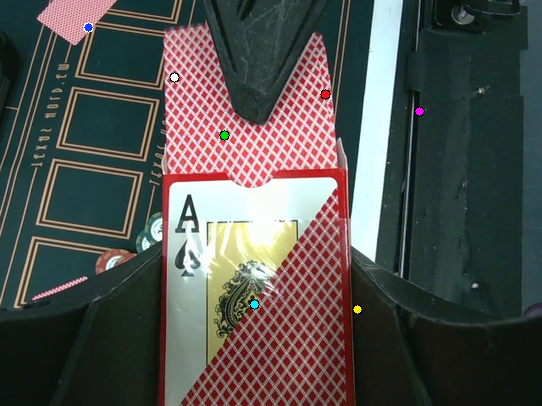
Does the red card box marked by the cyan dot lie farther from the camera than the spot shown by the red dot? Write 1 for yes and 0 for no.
0
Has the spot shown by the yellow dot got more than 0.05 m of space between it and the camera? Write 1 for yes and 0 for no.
1
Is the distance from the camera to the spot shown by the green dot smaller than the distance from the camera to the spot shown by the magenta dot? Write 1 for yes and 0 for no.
1
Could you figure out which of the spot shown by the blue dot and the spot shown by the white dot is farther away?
The spot shown by the blue dot.
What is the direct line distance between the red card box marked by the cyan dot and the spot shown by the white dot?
Roughly 0.093 m.
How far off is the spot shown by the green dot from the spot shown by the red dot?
Roughly 0.042 m.
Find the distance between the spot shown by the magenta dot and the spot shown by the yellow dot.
Roughly 0.385 m.
